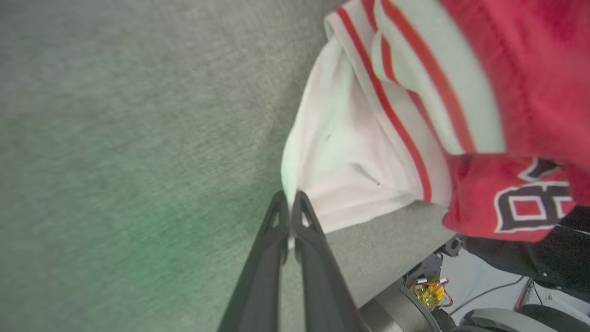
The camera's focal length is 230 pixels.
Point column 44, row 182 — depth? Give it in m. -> 0.075 m
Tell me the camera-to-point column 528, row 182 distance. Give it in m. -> 0.089 m
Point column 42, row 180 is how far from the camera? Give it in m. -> 0.075 m
